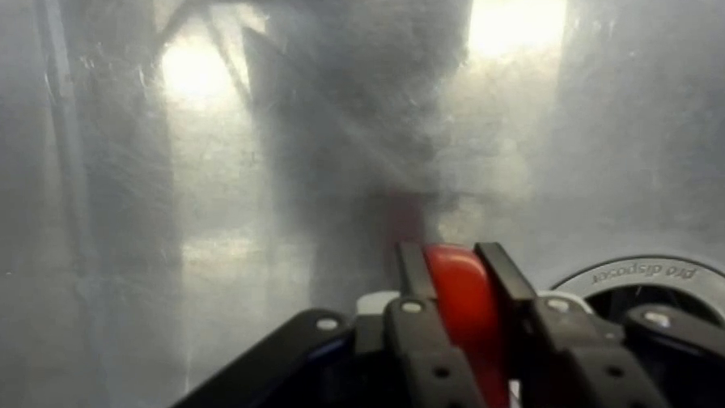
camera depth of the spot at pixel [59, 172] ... 21.1 cm
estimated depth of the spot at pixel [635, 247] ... 23.3 cm
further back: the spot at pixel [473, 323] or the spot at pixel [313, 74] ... the spot at pixel [313, 74]
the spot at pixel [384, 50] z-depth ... 20.5 cm
